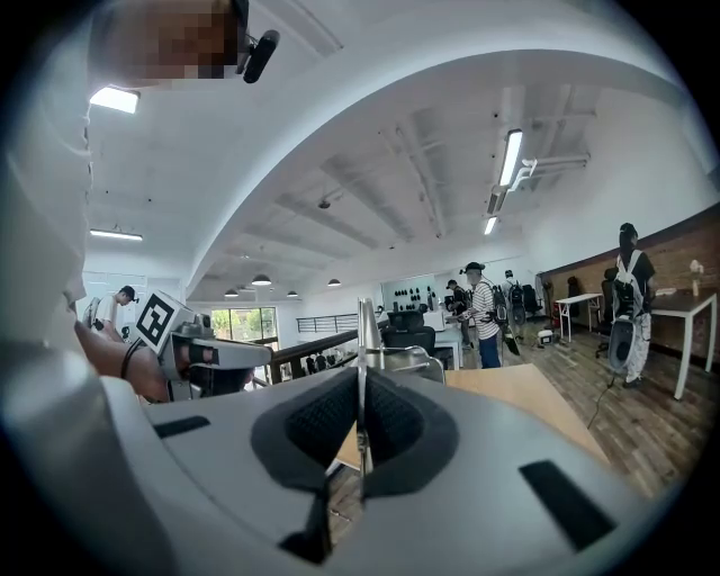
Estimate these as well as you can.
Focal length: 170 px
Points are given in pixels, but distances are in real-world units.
The straight-line distance between point (255, 210) and point (254, 206) is 0.06 m.
The straight-line distance between point (479, 390) and point (419, 171) is 3.23 m.
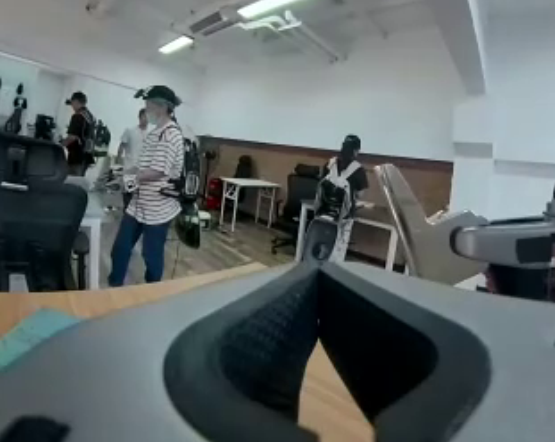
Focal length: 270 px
The straight-line distance between point (538, 229) and point (323, 182) is 2.50 m.
The straight-line distance between point (486, 184) and point (284, 164) is 2.88 m.
